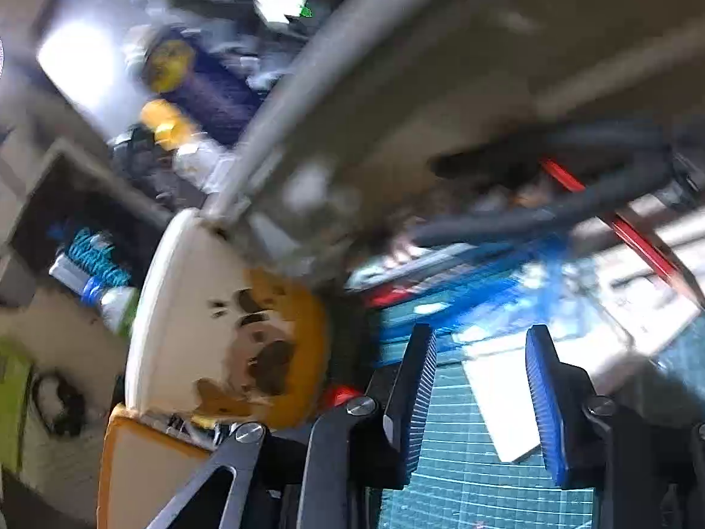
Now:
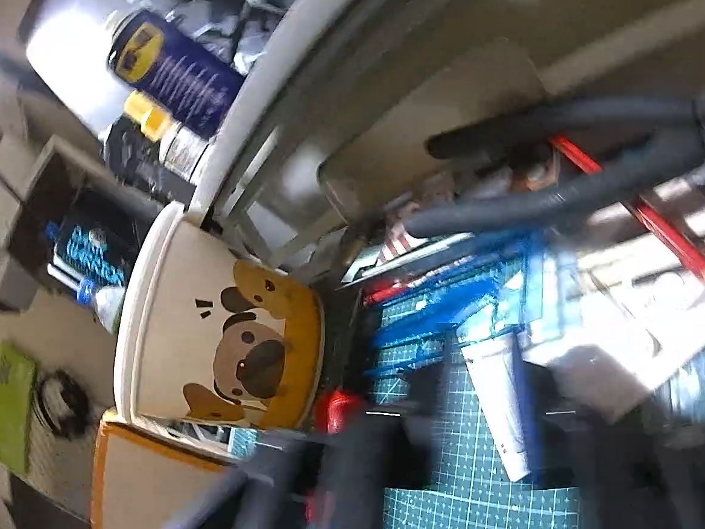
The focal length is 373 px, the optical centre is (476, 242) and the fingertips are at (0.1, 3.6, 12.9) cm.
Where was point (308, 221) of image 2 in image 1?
[311, 231]
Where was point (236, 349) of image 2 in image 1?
[247, 348]
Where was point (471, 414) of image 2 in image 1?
[466, 405]
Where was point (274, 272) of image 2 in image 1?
[283, 278]
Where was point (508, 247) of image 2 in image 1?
[501, 256]
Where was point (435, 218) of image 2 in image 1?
[437, 230]
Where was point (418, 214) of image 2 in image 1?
[421, 226]
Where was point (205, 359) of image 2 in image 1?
[216, 357]
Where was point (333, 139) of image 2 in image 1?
[341, 156]
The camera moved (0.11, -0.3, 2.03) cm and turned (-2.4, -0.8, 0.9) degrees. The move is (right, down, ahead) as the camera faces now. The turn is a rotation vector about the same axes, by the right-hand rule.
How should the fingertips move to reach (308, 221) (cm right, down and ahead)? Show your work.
In image 1: (311, 231)
Lens distortion: small
Corrected for the turn = (311, 231) rotated by (2.4, 0.8, -0.9) degrees = (317, 218)
Disparity in x = 317 - 308 = 9 px, too small to triangulate
Depth ~ 32.9 cm
Right of the camera ~ -16.0 cm
Down from the camera ~ -2.0 cm
From the fingertips = (right, down, depth) - fingertips = (-16.0, -2.0, 32.9) - (0.1, 3.6, 12.9) = (-16.1, -5.6, 20.0) cm
Between the fingers? no
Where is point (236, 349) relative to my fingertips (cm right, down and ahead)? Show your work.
In image 1: (247, 348)
Lens distortion: too large to triangulate
Depth ~ 18.3 cm
Right of the camera ~ -14.4 cm
Down from the camera ~ 6.5 cm
From the fingertips = (right, down, depth) - fingertips = (-14.4, 6.5, 18.3) - (0.1, 3.6, 12.9) = (-14.5, 2.9, 5.4) cm
Between the fingers? no
